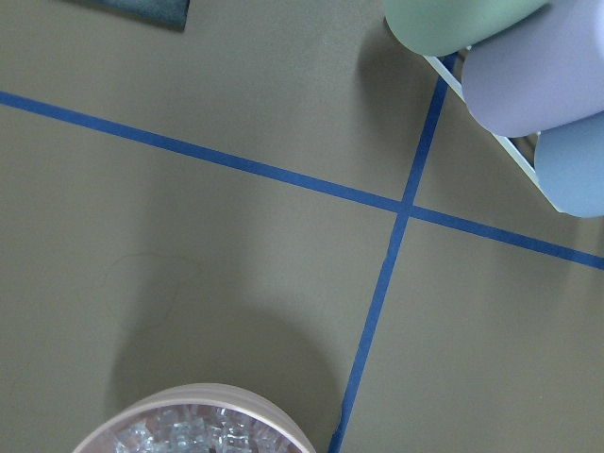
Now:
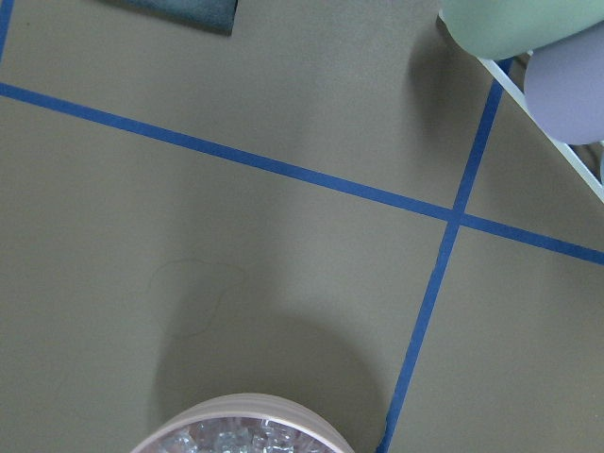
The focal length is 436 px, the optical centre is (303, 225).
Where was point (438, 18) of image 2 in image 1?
[384, 17]
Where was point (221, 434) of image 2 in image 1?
[176, 425]
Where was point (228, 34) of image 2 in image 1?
[182, 30]
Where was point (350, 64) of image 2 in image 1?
[302, 61]
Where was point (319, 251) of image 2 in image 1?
[274, 243]
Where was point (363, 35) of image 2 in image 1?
[314, 33]
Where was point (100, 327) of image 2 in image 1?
[55, 323]
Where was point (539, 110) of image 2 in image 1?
[475, 105]
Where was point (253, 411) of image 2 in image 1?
[208, 399]
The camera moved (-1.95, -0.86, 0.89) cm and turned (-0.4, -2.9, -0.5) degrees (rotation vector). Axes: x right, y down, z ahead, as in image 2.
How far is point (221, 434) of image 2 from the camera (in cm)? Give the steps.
In image 1: (176, 425)
Lens distortion: small
With the camera's turn undone = (176, 425) rotated by (0.4, 2.9, 0.5) degrees = (198, 418)
Parallax in x = 198 - 221 = -23 px
Pixels from centre = 198 - 303 = -105 px
Depth = (focal length · move right - pixels from centre · move ahead) / parallax = (436 · (-1.95) - (-105) · 0.89) / (-23) = (-850.2 - (-93.45)) / (-23) = -756.75 / (-23) = 32.9 cm
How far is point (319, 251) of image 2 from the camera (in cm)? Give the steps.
In image 1: (274, 243)
Lens distortion: small
With the camera's turn undone = (274, 243) rotated by (0.4, 2.9, 0.5) degrees = (296, 240)
Parallax in x = 296 - 319 = -23 px
Pixels from centre = 296 - 303 = -7 px
Depth = (focal length · move right - pixels from centre · move ahead) / parallax = (436 · (-1.95) - (-7) · 0.89) / (-23) = (-850.2 - (-6.23)) / (-23) = -843.97 / (-23) = 36.7 cm
